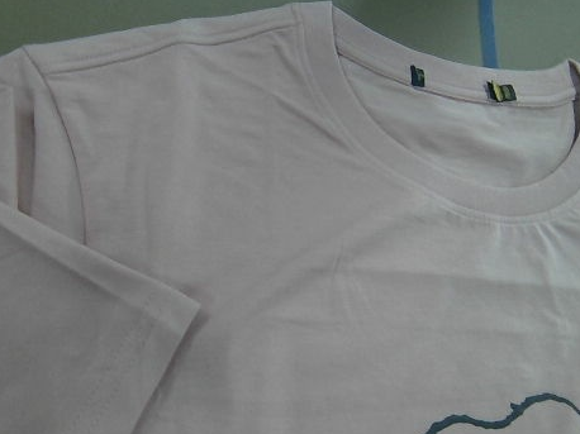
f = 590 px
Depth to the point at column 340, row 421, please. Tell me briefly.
The camera is separated from the point at column 340, row 421 by 238 millimetres.
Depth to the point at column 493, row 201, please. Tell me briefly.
The camera is separated from the point at column 493, row 201 by 306 millimetres.
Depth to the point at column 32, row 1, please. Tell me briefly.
The camera is separated from the point at column 32, row 1 by 257 millimetres.
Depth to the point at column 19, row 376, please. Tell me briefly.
The camera is separated from the point at column 19, row 376 by 203 millimetres.
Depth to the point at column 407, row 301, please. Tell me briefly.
The camera is separated from the point at column 407, row 301 by 268 millimetres.
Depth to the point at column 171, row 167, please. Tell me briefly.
The camera is separated from the point at column 171, row 167 by 252 millimetres.
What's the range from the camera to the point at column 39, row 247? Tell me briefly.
The point at column 39, row 247 appears at a camera distance of 221 millimetres.
